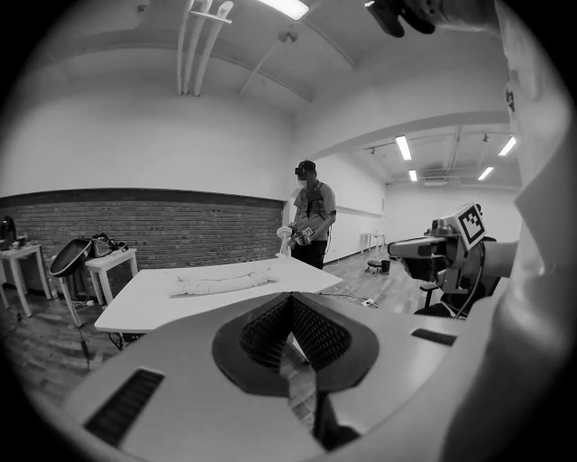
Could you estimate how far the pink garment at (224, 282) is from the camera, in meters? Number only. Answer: 0.61
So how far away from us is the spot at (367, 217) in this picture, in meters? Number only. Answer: 4.66
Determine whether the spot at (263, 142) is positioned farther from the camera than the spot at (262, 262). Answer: Yes.
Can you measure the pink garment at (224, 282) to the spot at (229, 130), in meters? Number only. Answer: 1.94
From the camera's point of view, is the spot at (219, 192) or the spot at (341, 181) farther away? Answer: spot at (341, 181)
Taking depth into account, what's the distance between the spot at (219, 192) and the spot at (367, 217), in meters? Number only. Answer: 4.89
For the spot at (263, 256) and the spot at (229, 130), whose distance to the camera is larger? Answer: spot at (263, 256)
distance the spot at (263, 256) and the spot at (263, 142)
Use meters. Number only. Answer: 1.83
